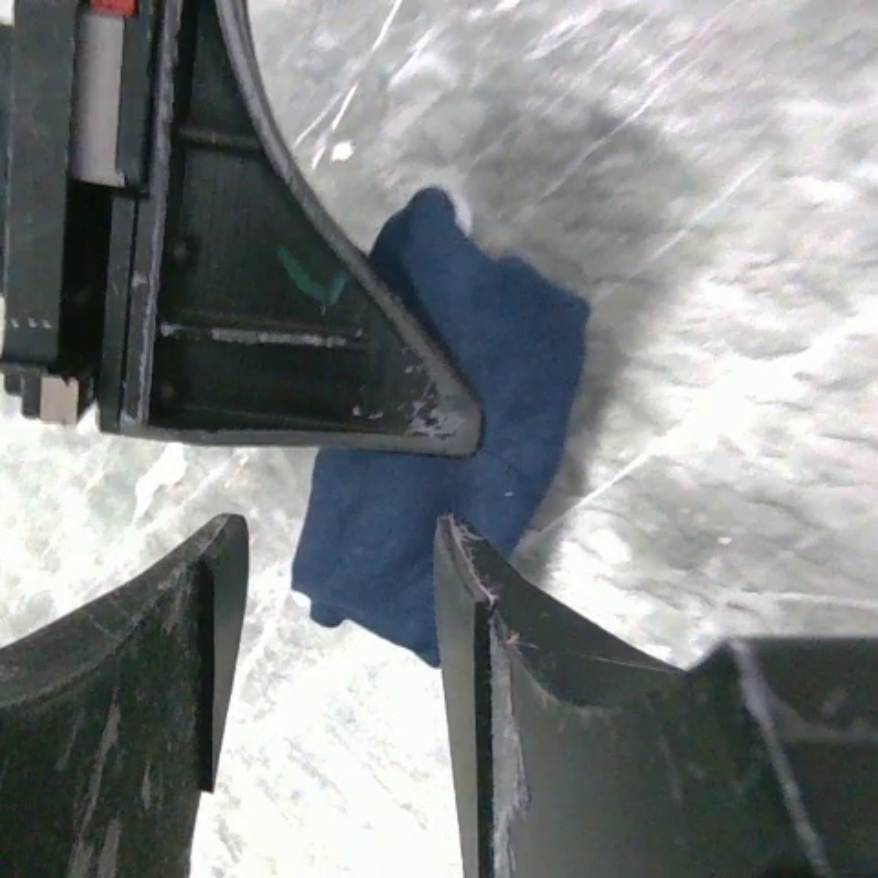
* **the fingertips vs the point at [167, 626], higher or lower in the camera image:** Higher.
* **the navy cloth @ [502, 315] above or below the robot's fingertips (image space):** Above.
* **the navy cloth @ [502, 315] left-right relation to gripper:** Right.
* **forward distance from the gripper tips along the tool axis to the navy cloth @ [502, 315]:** 5.3cm.
